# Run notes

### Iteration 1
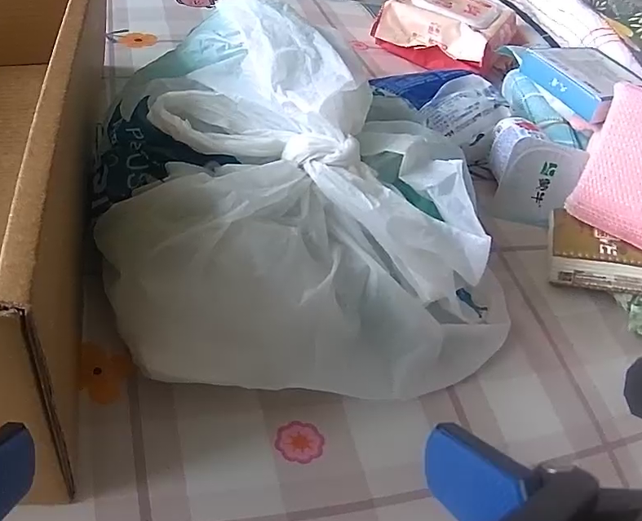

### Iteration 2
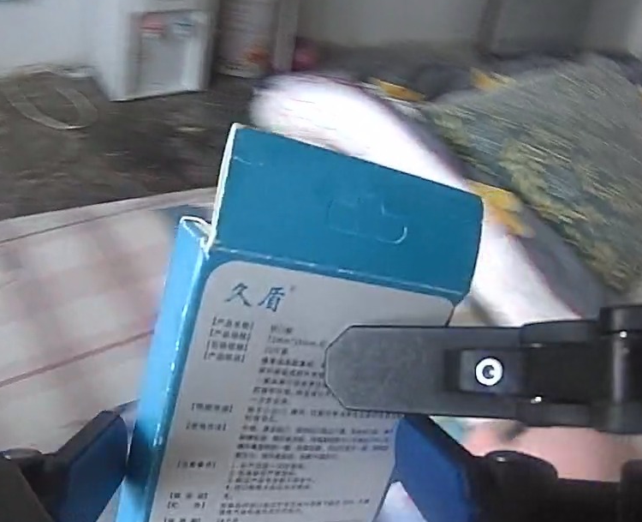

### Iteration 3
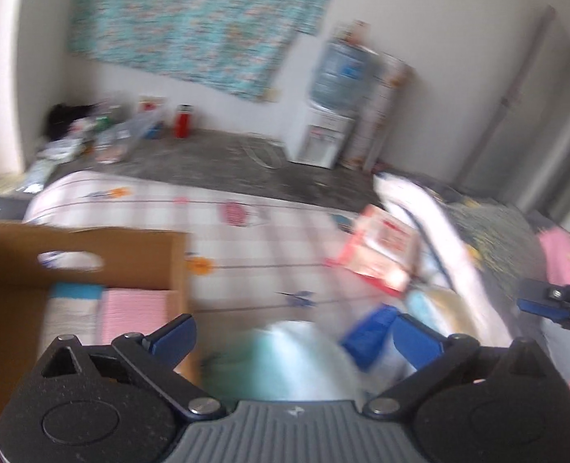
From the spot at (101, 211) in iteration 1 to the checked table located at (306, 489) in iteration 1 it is 0.16 metres.
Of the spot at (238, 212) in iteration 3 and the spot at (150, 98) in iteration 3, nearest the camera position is the spot at (238, 212) in iteration 3.
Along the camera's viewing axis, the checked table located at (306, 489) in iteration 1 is 0.23 metres out.
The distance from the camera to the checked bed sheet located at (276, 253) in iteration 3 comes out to 0.48 metres.
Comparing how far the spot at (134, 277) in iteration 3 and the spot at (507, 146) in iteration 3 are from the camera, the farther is the spot at (507, 146) in iteration 3.
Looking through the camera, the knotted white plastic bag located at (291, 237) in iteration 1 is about 0.24 metres away.
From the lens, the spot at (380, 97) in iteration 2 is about 0.61 metres away.
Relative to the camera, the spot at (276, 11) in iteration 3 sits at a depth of 1.31 metres.
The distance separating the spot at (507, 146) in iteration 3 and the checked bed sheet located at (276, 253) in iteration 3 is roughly 2.61 metres.
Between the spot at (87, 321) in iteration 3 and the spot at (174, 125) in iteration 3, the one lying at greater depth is the spot at (174, 125) in iteration 3.
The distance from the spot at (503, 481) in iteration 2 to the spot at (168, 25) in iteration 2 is 1.63 metres.
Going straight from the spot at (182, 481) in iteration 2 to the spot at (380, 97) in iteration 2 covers 0.53 metres.
